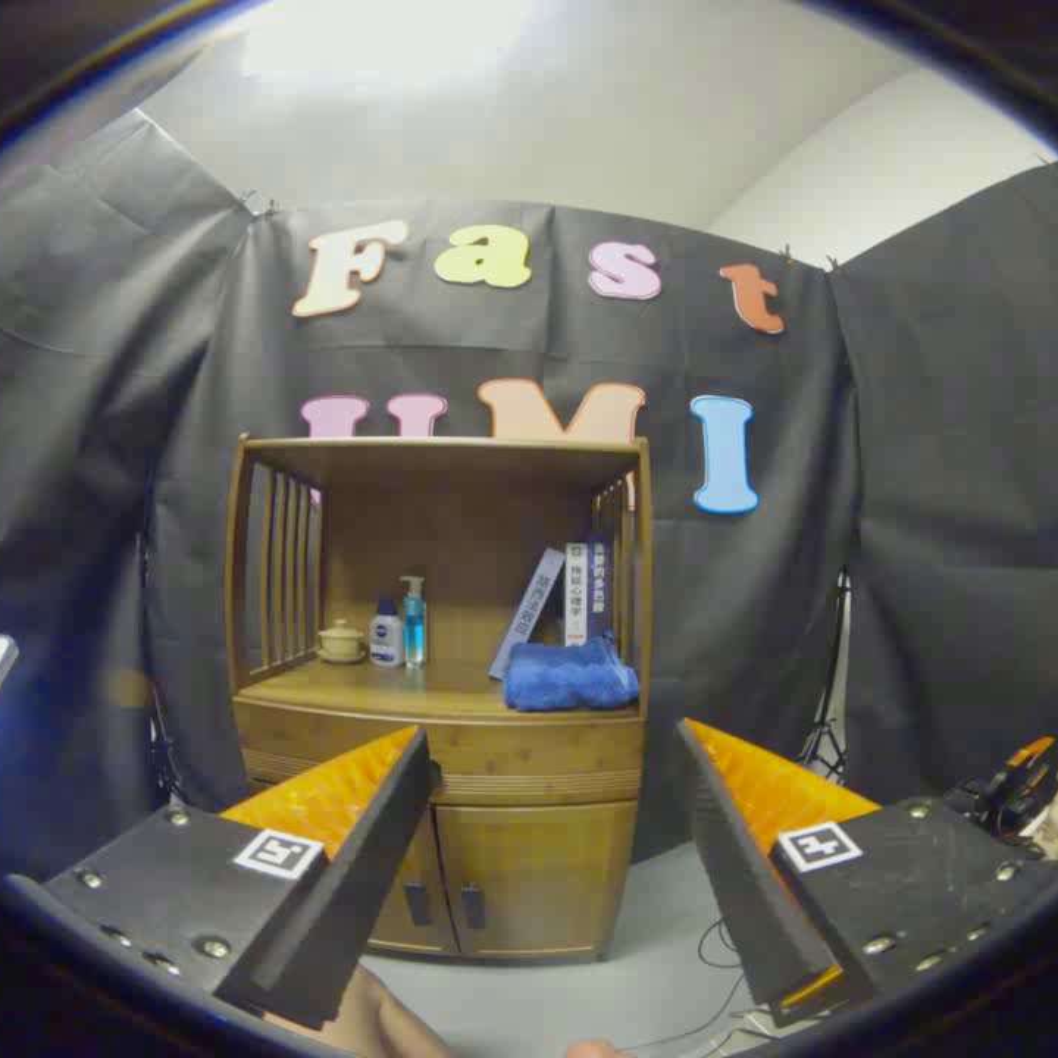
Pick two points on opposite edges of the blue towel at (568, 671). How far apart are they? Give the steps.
Physical span ≈ 16.0 cm
Edge pixels: (506, 674), (631, 670)
Span in pixels = √((631 - 506)² + (674 - 670)²) = 125 px
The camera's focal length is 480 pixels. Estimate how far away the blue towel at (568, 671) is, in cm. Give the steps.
Depth = focal length × physical span / span in pixels = 480 × 16.0 / 125 = 61.4 cm
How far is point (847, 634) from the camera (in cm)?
111.7
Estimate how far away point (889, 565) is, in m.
0.977
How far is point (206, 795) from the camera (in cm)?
75.0
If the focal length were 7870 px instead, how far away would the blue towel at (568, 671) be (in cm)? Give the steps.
Depth = focal length × physical span / span in pixels = 7870 × 16.0 / 125 = 1007.4 cm
